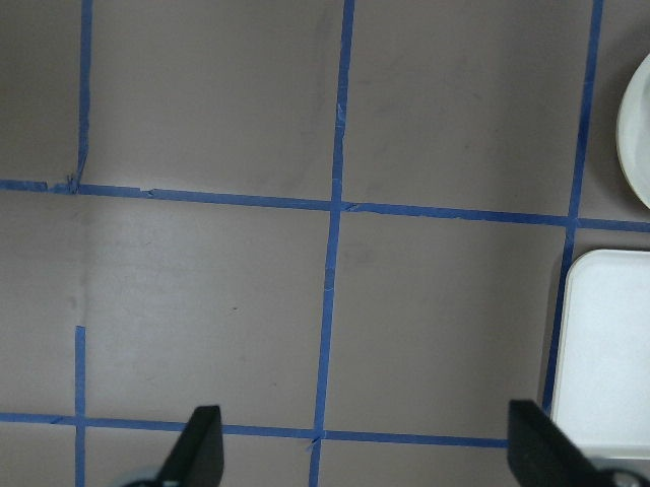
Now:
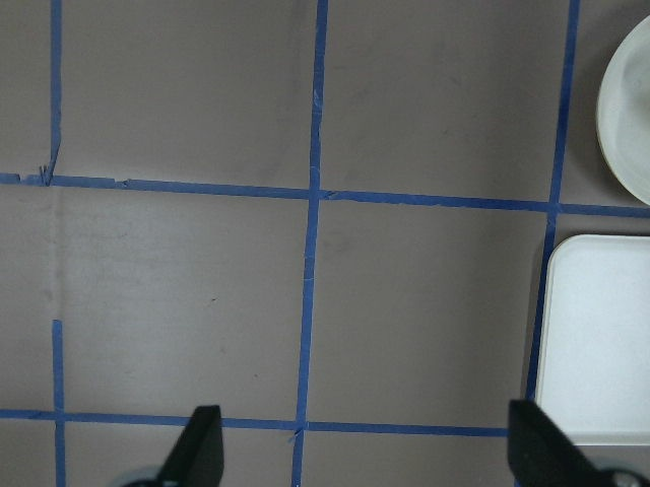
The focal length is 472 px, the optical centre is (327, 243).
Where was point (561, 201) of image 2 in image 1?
[579, 216]
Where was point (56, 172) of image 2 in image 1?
[83, 181]
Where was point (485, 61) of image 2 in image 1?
[507, 77]
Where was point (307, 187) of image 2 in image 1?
[329, 198]
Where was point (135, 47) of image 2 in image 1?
[163, 59]
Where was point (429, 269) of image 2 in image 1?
[448, 281]
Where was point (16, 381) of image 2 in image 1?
[39, 386]
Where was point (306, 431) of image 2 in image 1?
[323, 440]
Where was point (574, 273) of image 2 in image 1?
[591, 287]
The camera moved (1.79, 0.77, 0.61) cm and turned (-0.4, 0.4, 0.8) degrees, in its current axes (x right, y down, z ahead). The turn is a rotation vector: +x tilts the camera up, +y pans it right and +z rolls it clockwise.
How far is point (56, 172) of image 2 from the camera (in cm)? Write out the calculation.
Same point in image 1: (83, 181)
Lens distortion: small
With the camera's turn undone = (83, 181) rotated by (0.4, -0.4, -0.8) degrees = (78, 181)
Disparity in x = 78 - 56 = 22 px
Pixels from centre = 78 - 327 = -249 px
Depth = (focal length * move right - pixels from centre * move ahead) / disparity = (472 * 1.79 - (-249) * 0.61) / 22 = (844.88 - (-151.89)) / 22 = 996.77 / 22 = 45.3 cm
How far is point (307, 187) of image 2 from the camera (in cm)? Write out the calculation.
Same point in image 1: (329, 198)
Lens distortion: small
With the camera's turn undone = (329, 198) rotated by (0.4, -0.4, -0.8) degrees = (325, 195)
Disparity in x = 325 - 307 = 18 px
Pixels from centre = 325 - 327 = -2 px
Depth = (focal length * move right - pixels from centre * move ahead) / disparity = (472 * 1.79 - (-2) * 0.61) / 18 = (844.88 - (-1.22)) / 18 = 846.1 / 18 = 47.0 cm
